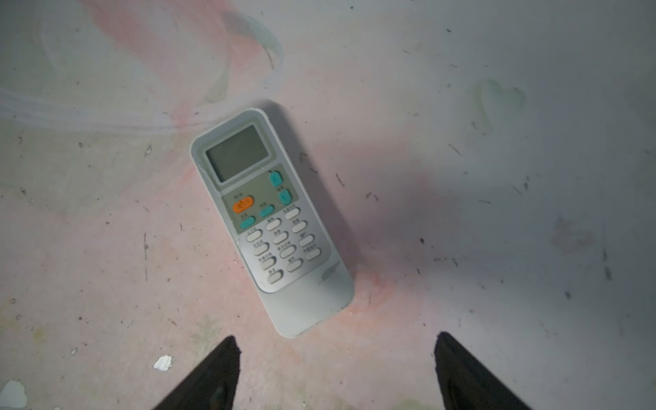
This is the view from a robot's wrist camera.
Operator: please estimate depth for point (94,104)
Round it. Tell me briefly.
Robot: About 17 cm.
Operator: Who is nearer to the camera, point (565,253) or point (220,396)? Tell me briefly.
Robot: Closer: point (220,396)
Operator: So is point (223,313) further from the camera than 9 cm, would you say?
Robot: yes
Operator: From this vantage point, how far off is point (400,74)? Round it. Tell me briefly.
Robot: 17 cm or so.
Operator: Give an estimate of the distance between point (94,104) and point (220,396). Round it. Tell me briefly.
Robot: Around 21 cm.
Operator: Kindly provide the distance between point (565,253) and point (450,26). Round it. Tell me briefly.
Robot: Best guess: 18 cm.
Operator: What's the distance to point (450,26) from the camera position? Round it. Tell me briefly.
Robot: Somewhere near 17 cm.
